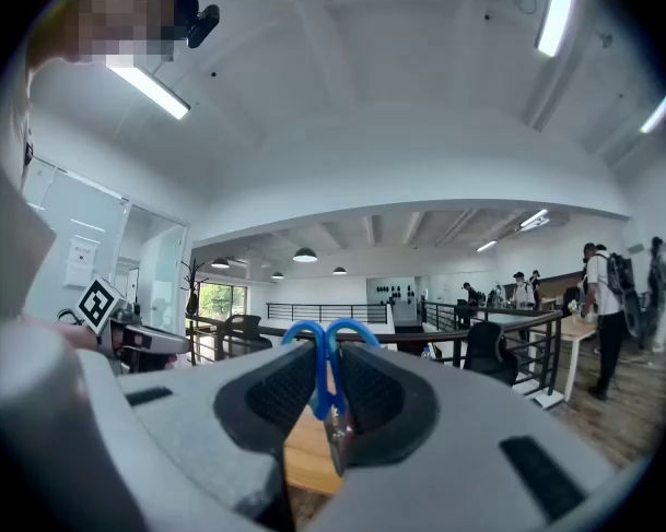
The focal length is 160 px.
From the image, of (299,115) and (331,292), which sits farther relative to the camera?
(331,292)

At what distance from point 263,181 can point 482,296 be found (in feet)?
19.753

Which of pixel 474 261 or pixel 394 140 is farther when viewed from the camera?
pixel 474 261

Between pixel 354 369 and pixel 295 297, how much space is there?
7.220 meters

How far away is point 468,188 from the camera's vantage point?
129.9 centimetres

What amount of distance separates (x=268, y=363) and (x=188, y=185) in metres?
3.101

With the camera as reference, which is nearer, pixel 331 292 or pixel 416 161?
pixel 416 161

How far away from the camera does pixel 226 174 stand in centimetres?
214.1

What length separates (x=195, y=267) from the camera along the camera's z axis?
66.93 inches

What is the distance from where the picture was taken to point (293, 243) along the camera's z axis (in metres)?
5.782

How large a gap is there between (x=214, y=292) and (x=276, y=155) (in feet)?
18.158

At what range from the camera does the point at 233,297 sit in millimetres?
5972

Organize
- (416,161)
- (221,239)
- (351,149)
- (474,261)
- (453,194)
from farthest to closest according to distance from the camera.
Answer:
(474,261)
(221,239)
(351,149)
(416,161)
(453,194)

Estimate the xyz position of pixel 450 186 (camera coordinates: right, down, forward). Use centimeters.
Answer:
(117.7, -79.6, 135.4)

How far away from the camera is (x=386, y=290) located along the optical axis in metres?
6.638

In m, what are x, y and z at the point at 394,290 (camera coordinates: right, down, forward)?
(2.535, 1.005, 6.568)

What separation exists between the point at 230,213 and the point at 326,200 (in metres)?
1.377

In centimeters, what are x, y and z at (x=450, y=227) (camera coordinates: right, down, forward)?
(387.4, -125.2, 471.7)

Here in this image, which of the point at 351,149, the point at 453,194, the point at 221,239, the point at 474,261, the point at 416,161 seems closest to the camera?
the point at 453,194

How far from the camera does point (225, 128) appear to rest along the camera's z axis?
161.9 cm

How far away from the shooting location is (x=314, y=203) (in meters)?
1.647

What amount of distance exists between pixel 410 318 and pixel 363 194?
6.189 meters

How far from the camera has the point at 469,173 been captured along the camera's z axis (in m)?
1.328
